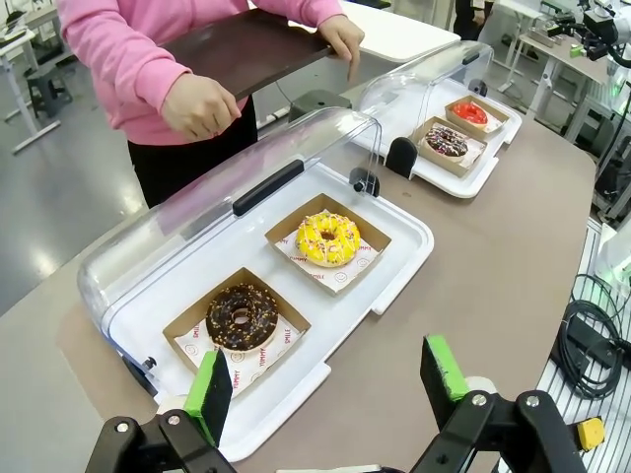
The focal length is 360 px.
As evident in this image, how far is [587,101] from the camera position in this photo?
1.600 meters

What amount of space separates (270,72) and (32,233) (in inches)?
79.48

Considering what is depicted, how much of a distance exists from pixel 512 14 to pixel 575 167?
3.988 m

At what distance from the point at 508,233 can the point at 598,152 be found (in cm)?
241.4

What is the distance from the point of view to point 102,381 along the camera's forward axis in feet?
1.305

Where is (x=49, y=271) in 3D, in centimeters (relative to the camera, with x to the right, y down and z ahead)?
(-141.7, 16.2, 153.5)

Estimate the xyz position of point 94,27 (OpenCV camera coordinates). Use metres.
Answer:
(-0.338, -0.329, 0.400)

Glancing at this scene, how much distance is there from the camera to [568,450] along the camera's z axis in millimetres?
61

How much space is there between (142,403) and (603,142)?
10.007 feet

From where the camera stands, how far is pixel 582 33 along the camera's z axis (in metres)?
0.547

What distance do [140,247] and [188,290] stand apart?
0.190 metres

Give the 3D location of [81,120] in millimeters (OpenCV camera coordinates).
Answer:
(-1941, -1003, 2404)

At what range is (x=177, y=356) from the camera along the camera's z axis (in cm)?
42.2

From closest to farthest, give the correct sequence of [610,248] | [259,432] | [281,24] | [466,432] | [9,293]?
[466,432] → [259,432] → [281,24] → [610,248] → [9,293]

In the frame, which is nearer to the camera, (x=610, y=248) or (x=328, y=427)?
(x=328, y=427)

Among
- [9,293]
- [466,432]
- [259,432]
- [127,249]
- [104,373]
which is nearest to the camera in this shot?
[466,432]

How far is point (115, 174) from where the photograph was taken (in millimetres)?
1989

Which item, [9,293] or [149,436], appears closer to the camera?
[149,436]

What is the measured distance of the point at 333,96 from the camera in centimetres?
177.1

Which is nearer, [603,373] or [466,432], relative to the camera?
[466,432]

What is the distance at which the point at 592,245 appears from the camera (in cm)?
77.7

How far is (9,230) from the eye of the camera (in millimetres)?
1678

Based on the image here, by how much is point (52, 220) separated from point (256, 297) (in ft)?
6.572
